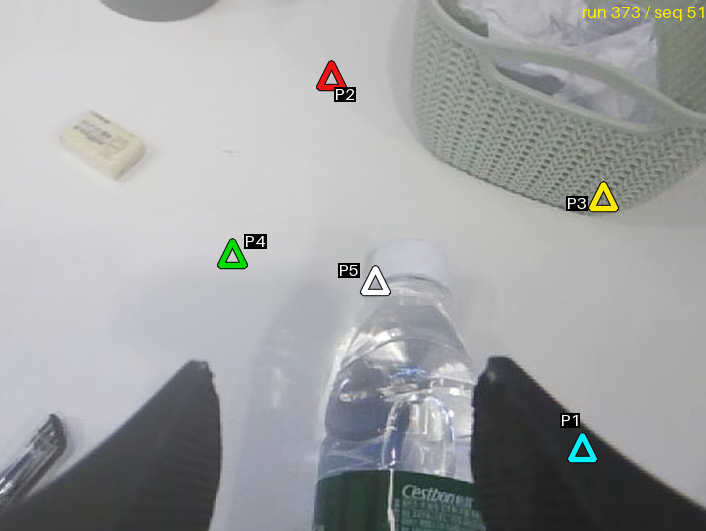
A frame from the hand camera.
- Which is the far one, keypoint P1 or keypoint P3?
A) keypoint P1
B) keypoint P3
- B
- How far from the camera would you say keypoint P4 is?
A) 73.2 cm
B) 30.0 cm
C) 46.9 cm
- B
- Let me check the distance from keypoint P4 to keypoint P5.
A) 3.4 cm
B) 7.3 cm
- B
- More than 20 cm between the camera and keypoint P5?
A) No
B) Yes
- B
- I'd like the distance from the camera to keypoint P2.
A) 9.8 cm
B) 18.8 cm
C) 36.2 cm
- C
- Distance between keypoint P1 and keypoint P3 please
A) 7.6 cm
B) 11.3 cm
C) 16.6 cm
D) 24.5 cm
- D
